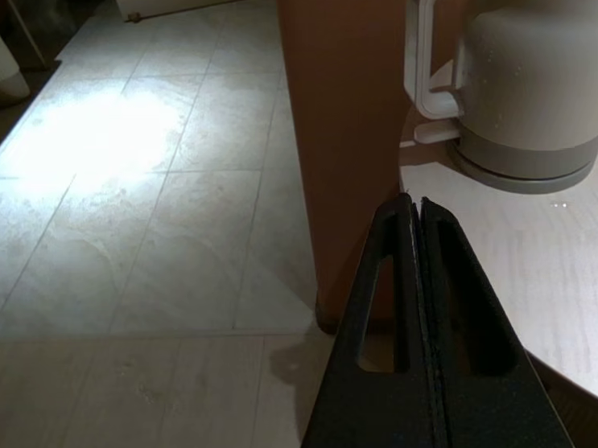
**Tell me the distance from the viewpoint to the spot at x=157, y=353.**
Roughly 46.7 inches.

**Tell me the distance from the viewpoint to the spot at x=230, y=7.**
Roughly 89.1 inches.

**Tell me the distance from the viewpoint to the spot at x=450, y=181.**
Roughly 18.1 inches.

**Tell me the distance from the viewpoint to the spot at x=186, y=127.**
Roughly 68.1 inches.

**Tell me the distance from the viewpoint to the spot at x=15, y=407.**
Roughly 45.4 inches.

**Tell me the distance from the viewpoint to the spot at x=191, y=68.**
Roughly 77.6 inches.

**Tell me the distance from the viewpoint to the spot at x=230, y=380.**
Maybe 44.0 inches.

